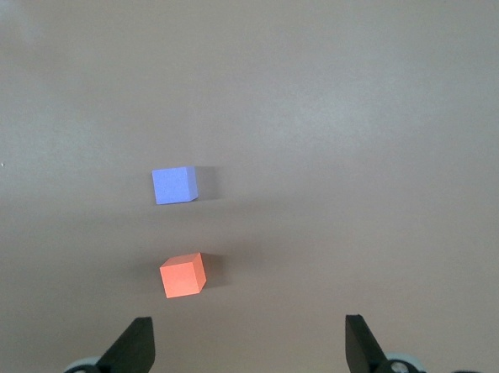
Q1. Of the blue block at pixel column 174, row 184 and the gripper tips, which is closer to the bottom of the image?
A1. The gripper tips are nearer the bottom of the image than the blue block at pixel column 174, row 184.

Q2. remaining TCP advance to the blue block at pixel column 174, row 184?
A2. The blue block at pixel column 174, row 184: 0.403 metres.

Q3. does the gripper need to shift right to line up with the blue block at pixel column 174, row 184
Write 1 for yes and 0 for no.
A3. 0

